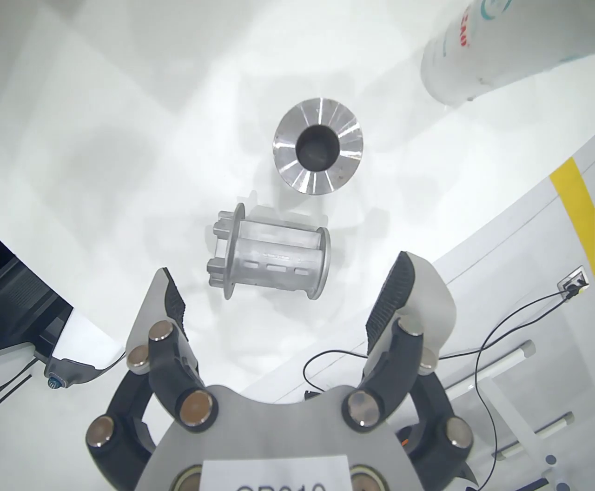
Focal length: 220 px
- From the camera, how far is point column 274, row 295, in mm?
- 179 mm.
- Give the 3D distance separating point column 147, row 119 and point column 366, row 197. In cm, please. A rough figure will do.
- 15 cm.
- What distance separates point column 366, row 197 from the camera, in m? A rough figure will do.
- 0.15 m.
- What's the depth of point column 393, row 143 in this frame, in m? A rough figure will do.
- 0.13 m.
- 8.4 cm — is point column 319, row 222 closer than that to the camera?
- No.
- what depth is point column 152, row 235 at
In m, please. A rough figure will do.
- 0.17 m.
